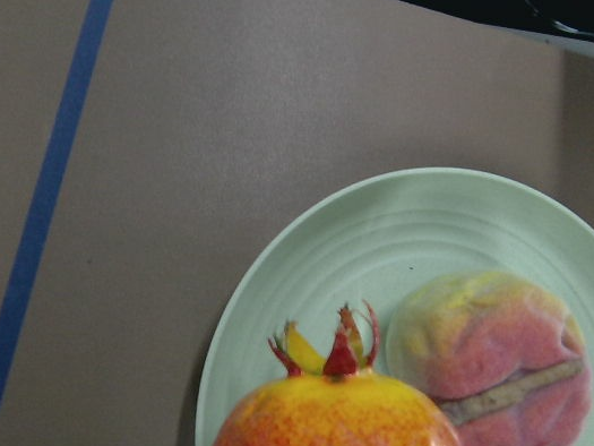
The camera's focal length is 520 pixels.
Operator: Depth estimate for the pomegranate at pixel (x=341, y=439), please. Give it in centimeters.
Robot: The pomegranate at pixel (x=341, y=439) lies at roughly 13.2 centimetres from the camera.
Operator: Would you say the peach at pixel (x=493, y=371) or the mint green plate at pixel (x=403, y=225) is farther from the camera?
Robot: Out of the peach at pixel (x=493, y=371) and the mint green plate at pixel (x=403, y=225), the one further from the camera is the mint green plate.
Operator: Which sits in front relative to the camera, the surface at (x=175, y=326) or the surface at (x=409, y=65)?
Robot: Looking at the surface at (x=175, y=326) and the surface at (x=409, y=65), the camera sits closer to the surface at (x=175, y=326).
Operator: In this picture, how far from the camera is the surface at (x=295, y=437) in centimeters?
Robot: The surface at (x=295, y=437) lies at roughly 13.4 centimetres from the camera.
